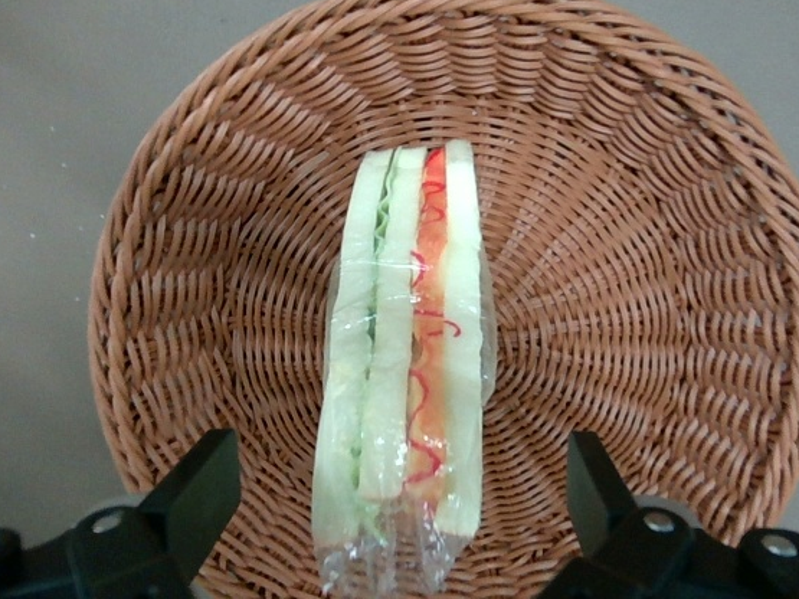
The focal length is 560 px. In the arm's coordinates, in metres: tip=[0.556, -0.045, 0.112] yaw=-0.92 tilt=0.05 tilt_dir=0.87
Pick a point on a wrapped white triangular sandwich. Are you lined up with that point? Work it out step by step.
Wrapped white triangular sandwich: at (405, 369)
Spot straight below the gripper: (407, 439)
Error right in the picture ≈ -0.001 m
Error up in the picture ≈ 0.018 m
Picture right, in the arm's axes = (cos(yaw), sin(yaw)) = (cos(-0.92), sin(-0.92)) = (0.606, -0.796)
Picture up, in the arm's axes = (-sin(yaw), cos(yaw)) = (0.796, 0.606)
Move = error right * picture right + error up * picture up = -0.001 * (0.606, -0.796) + 0.018 * (0.796, 0.606) = (0.014, 0.012) m
Target = tip + move = (0.556, -0.045) + (0.014, 0.012) = (0.570, -0.033) m
Distance to move = sqrt(0.014^2 + 0.012^2) = 0.018 m
Lined up (within 0.02 m)? 0.018 < 0.02, so yes
